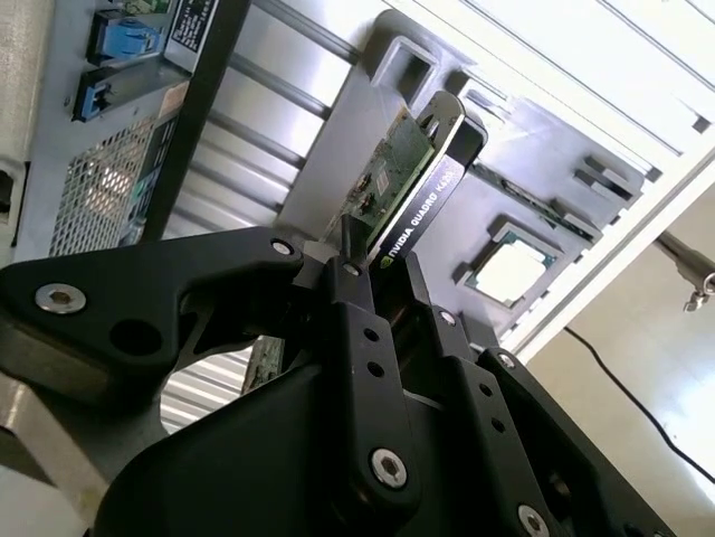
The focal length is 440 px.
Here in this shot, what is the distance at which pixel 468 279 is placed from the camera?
341mm

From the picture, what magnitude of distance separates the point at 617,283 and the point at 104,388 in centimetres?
157.9

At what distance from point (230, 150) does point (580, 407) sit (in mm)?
1785

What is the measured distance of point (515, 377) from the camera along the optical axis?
10.6 cm

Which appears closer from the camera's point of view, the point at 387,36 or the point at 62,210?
the point at 62,210

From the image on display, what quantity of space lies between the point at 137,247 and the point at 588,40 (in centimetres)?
29.8

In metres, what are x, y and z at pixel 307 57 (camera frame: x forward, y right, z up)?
(0.277, -0.031, 0.132)

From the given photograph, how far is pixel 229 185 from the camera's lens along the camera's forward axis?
1.056 feet

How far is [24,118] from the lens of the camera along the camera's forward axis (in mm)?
130

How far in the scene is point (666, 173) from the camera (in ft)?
1.033

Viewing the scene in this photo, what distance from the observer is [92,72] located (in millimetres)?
148

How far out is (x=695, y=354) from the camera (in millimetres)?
1563

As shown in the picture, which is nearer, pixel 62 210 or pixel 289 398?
pixel 289 398

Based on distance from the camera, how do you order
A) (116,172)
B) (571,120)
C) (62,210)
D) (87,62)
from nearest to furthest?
1. (87,62)
2. (62,210)
3. (116,172)
4. (571,120)

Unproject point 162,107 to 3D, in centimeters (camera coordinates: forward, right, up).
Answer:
(23.9, -10.6, 8.7)

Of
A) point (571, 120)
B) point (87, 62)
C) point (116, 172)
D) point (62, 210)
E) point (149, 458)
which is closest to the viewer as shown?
point (149, 458)

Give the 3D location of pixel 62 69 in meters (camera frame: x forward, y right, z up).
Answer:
(0.132, -0.089, 0.059)

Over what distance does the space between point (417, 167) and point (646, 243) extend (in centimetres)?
30.0

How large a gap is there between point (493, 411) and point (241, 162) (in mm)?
272

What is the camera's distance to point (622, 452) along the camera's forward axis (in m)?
1.832

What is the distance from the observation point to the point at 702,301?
48.3cm

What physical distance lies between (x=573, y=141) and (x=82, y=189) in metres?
0.291

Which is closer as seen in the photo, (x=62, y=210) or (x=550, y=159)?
(x=62, y=210)
